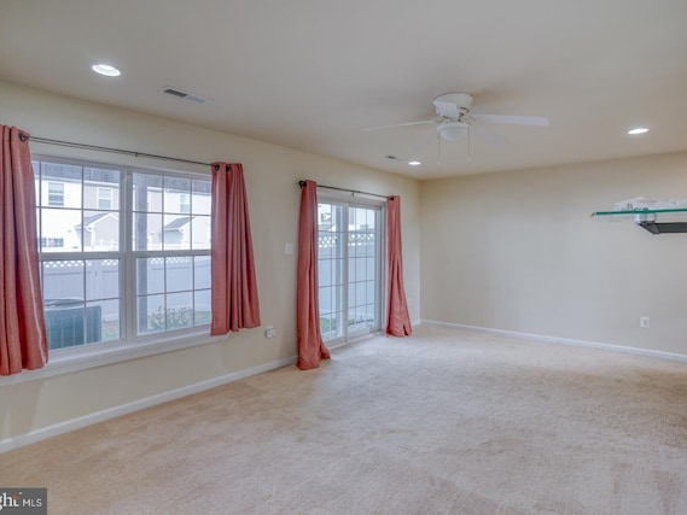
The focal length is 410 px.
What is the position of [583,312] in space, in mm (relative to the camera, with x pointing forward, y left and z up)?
(5327, -3155, -728)

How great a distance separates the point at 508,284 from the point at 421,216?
1792 mm

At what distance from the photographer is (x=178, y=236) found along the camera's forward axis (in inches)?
150

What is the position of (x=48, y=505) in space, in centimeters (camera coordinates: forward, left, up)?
(219, 156, -131)

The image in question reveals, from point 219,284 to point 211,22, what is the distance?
7.78 feet

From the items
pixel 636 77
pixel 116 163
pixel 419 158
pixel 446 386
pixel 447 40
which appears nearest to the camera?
pixel 447 40

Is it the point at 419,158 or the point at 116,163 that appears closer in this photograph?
the point at 116,163

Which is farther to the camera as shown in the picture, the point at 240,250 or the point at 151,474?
the point at 240,250

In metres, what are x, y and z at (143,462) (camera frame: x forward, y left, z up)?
(2.61, 1.27, -1.30)

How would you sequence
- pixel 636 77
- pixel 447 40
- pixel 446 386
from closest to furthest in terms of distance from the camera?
pixel 447 40 < pixel 636 77 < pixel 446 386

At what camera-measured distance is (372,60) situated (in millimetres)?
2429

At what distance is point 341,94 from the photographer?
2979 millimetres

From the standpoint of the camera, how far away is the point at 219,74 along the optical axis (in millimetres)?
2650

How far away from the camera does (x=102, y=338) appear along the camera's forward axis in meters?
3.34

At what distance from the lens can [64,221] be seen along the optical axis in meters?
3.12

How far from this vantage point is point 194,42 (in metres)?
2.24

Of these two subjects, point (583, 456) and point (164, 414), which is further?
point (164, 414)

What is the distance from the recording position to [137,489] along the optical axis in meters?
2.33

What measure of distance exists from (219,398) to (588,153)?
15.7ft

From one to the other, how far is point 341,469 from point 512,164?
4460 millimetres

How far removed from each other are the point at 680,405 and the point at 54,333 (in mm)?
5052

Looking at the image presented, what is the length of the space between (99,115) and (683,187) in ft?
19.4

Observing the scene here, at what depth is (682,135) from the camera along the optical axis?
392cm
